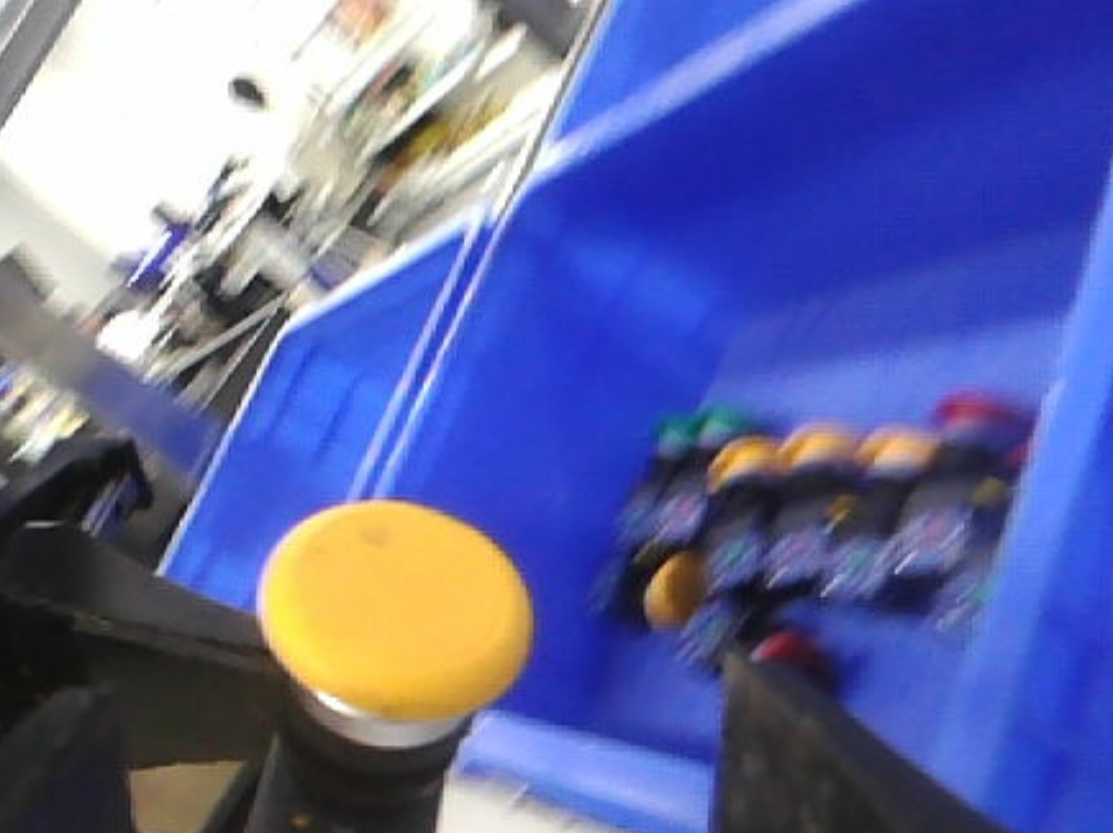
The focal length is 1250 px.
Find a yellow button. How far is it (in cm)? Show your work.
Location: (393, 611)
Endpoints: (272, 553), (521, 666)
Size in pixels = sqrt((521 - 272)**2 + (666 - 553)**2) = 273 px
Real size ~ 3.6 cm
Depth = focal length * real size / size in pixels = 1250 * 3.6 / 273 = 16.5 cm
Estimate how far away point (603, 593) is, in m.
0.677
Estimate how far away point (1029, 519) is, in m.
0.281
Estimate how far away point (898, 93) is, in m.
0.544
